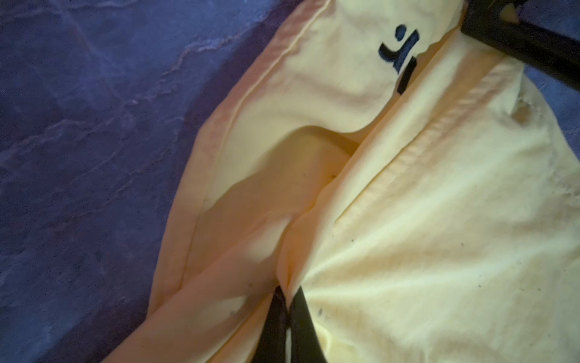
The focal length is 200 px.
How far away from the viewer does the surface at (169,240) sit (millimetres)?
96mm
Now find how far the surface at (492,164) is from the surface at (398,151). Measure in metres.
0.058m
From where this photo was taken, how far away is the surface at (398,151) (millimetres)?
100mm
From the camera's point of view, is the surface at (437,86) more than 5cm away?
Yes
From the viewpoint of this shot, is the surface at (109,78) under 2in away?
No
